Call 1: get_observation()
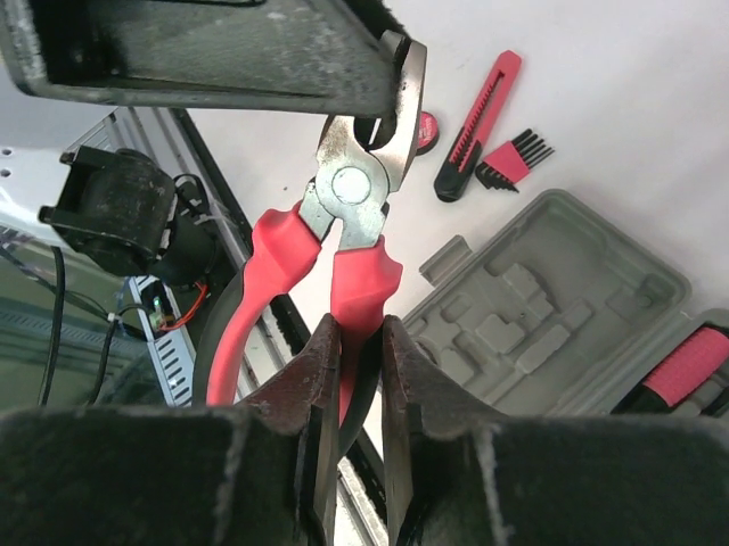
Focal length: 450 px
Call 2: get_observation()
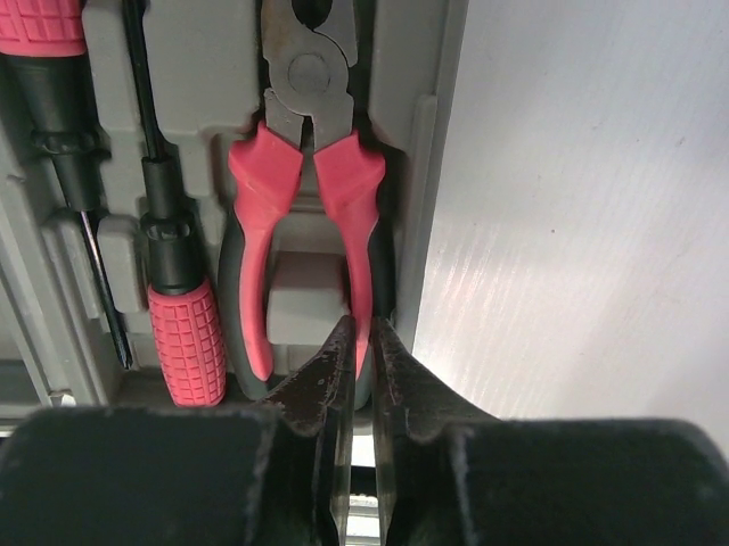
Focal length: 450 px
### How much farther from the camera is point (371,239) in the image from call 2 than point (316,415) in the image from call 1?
6.4 cm.

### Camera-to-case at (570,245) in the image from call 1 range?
33.1 cm.

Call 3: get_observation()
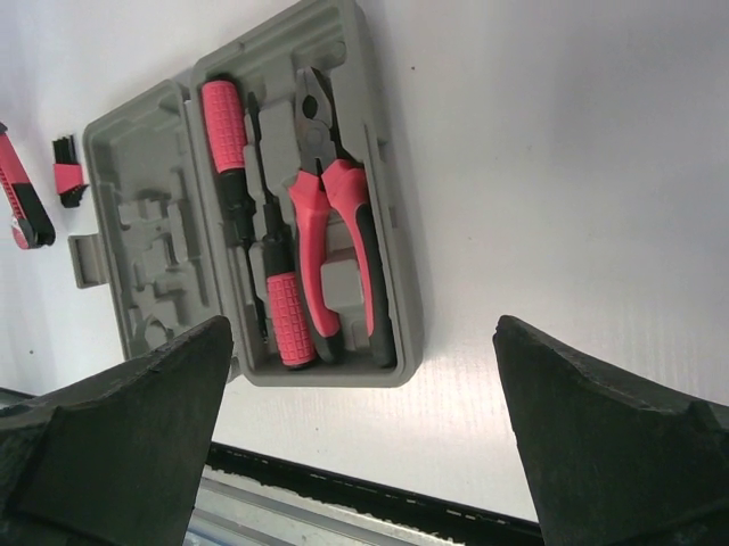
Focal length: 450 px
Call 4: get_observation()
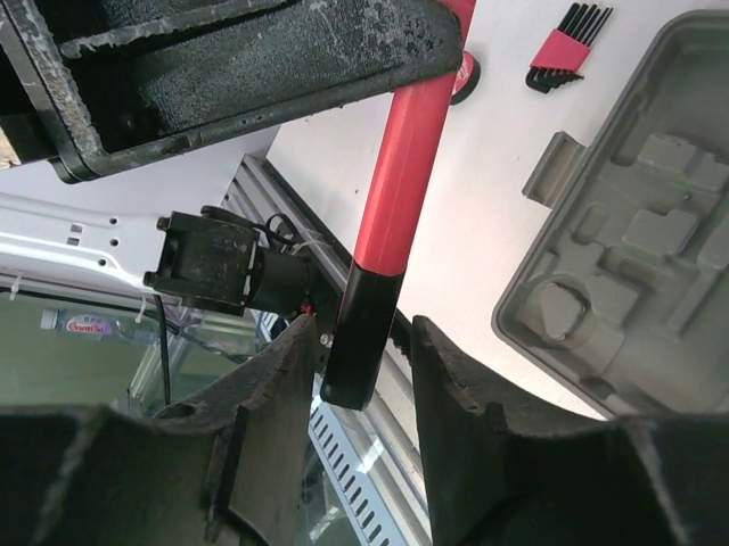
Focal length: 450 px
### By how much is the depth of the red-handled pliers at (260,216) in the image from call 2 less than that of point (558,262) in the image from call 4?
13.6 cm.

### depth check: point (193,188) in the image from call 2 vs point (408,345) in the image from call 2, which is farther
Point (408,345) in the image from call 2.

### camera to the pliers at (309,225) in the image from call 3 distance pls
23.9 cm.

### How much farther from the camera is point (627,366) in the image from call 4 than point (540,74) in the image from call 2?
9.5 cm.

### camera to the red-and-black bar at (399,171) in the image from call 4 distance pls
11.3 cm.

